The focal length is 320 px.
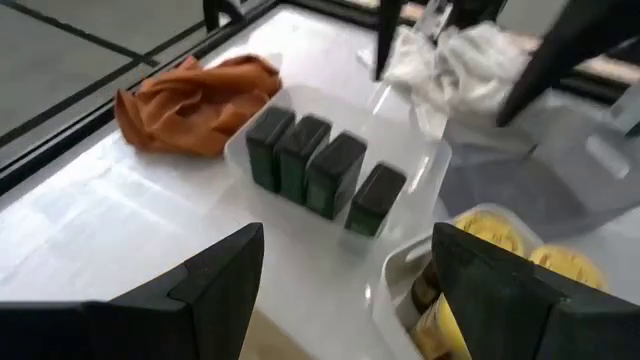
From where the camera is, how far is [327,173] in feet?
0.944

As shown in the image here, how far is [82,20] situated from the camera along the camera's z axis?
226.3 centimetres

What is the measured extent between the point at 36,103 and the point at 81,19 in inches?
37.54

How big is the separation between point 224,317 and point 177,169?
34.9cm

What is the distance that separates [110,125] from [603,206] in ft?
2.023

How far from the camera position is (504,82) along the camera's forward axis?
1.451 feet

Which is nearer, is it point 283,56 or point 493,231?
point 493,231

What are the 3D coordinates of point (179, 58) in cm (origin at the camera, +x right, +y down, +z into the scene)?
(-22.3, -19.4, 50.3)

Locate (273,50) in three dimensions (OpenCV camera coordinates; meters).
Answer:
(-0.086, -0.234, 0.571)

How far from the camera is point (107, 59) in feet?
6.541

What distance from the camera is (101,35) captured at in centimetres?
216.2

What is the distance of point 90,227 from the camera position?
12.93 inches

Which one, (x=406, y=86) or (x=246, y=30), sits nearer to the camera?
(x=406, y=86)

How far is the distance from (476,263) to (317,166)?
0.217m

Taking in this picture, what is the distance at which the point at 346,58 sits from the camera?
575 mm

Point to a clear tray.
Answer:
(425, 164)

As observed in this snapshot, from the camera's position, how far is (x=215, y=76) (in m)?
0.393

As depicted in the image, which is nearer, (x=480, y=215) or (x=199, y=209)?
(x=480, y=215)
